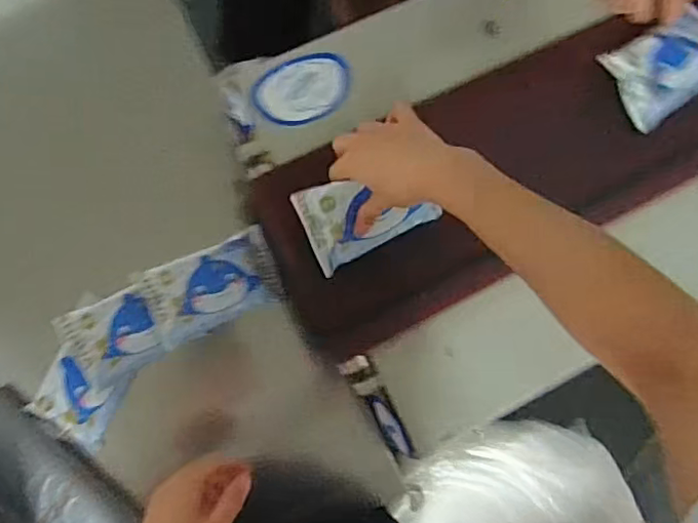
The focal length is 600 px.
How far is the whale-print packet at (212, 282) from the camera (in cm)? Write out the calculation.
Endpoints: (152, 309), (270, 255)
Actual size ≈ 13.6 cm
Size in the image = √((270 - 152)² + (309 - 255)²) = 130 px
Depth = focal length × actual size / size in the image = 600 × 13.6 / 130 = 62.8 cm
